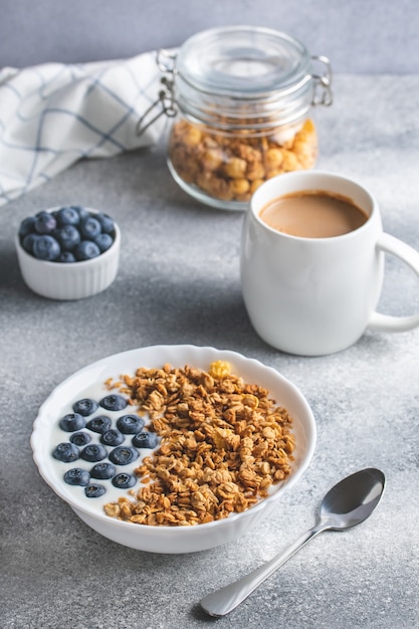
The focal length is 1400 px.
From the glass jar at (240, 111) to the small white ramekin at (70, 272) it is 6.8 in.
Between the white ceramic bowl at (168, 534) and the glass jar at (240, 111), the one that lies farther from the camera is the glass jar.
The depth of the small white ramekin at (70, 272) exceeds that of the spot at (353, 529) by 5.4 in.
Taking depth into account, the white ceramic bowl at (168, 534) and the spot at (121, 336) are 8.3 in apart.
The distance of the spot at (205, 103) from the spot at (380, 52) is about 10.8 in.
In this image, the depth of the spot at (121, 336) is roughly 37.0 in.
